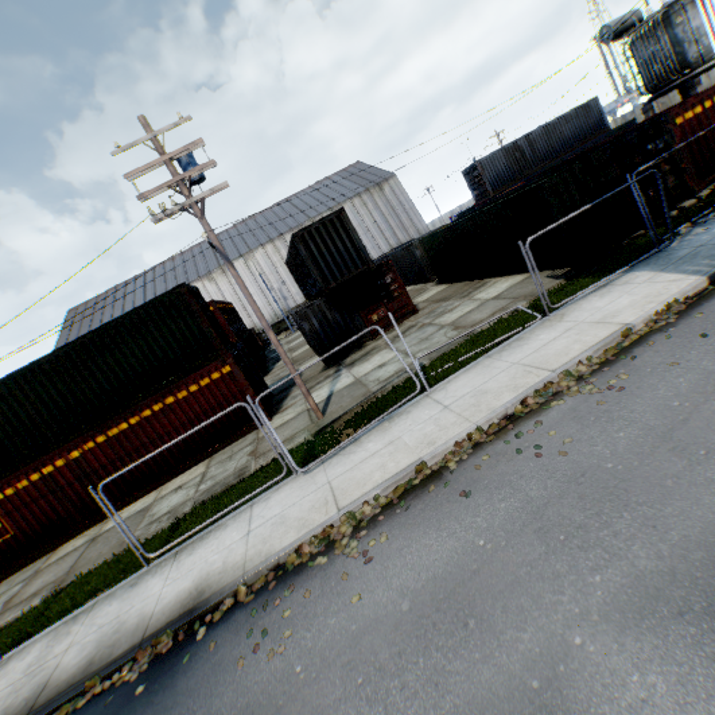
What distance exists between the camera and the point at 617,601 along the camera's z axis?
4025 mm

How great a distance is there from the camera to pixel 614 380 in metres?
7.27

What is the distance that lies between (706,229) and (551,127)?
1100 inches

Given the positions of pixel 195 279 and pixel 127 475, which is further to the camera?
pixel 195 279

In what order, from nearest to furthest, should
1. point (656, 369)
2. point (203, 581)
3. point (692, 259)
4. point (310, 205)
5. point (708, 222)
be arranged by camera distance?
1. point (656, 369)
2. point (203, 581)
3. point (692, 259)
4. point (708, 222)
5. point (310, 205)

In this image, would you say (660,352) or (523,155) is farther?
(523,155)

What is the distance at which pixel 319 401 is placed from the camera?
607 inches

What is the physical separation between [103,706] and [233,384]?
1045 centimetres

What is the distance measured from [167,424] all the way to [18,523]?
230 inches

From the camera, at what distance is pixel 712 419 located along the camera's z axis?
5.35 metres

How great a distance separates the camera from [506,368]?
376 inches

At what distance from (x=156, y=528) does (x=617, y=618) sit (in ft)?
37.9

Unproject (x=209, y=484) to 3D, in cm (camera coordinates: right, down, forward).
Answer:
(-448, 380, 1334)

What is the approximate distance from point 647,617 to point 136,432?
15.9 metres

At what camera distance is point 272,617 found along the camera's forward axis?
6447 mm

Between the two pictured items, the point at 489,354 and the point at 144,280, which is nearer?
the point at 489,354

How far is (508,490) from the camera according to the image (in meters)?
6.19

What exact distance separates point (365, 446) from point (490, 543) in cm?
453

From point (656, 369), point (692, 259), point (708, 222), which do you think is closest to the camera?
point (656, 369)

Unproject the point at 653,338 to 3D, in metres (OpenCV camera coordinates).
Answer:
(5.47, -0.36, 7.82)

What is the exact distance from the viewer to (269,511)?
30.5 ft

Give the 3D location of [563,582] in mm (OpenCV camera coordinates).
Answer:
(2111, 2296, 4478)

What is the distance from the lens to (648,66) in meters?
17.1
